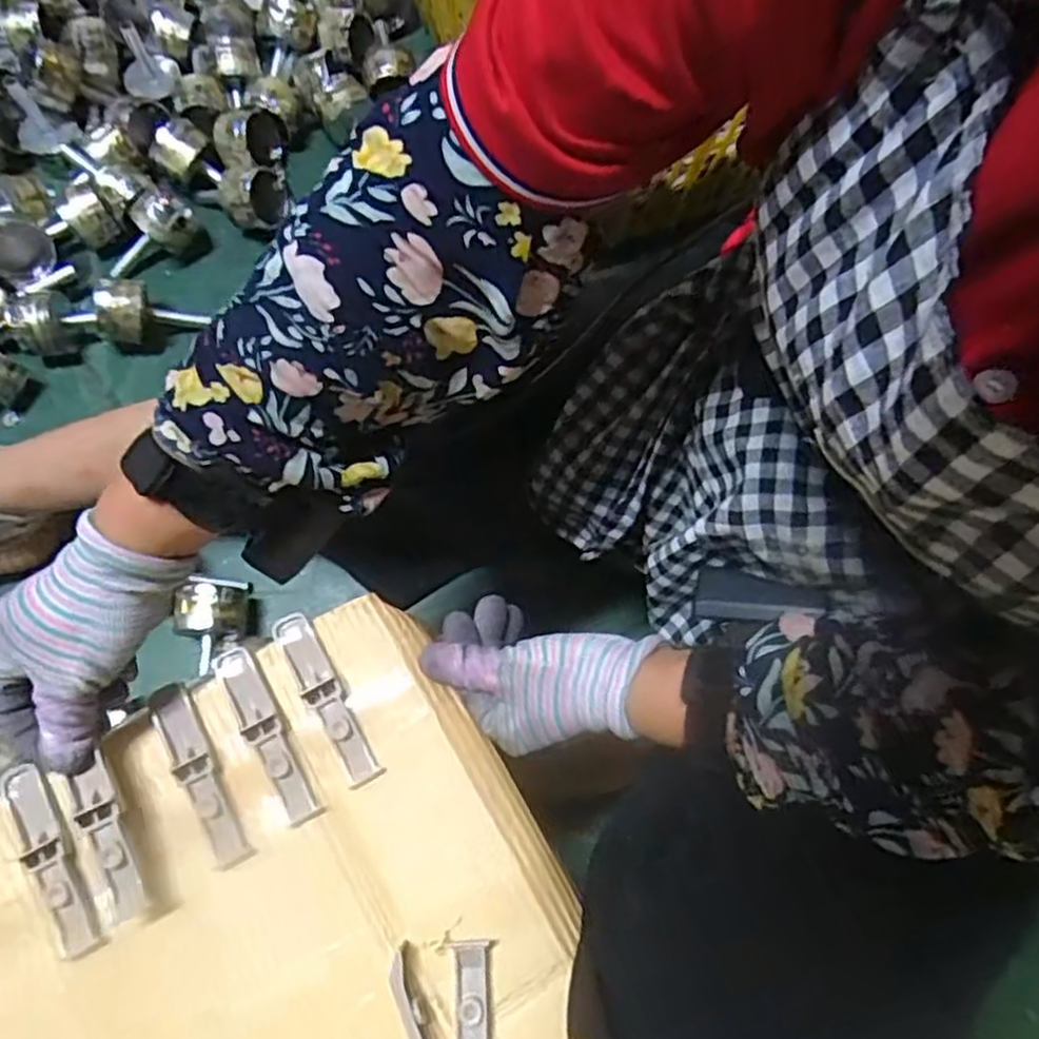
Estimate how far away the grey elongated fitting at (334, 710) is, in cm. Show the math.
Endpoints: (284, 617), (369, 781)
Physical size ≈ 10.2 cm
Size in pixels = √((369 - 284)² + (781 - 617)²) = 185 px
Focal length ≈ 750 px
Distance = focal length · physical size / size in pixels = 750 · 10.2 / 185 = 41.4 cm
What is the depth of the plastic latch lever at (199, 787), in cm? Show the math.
Endpoints: (164, 686), (233, 865)
Physical size ≈ 10.3 cm
Size in pixels = √((233 - 164)² + (865 - 686)²) = 192 px
Distance = focal length · physical size / size in pixels = 750 · 10.3 / 192 = 40.2 cm
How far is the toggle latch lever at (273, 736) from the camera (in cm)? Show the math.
Endpoints: (229, 649), (305, 822)
Physical size ≈ 10.3 cm
Size in pixels = √((305 - 229)² + (822 - 649)²) = 189 px
Distance = focal length · physical size / size in pixels = 750 · 10.3 / 189 = 40.9 cm
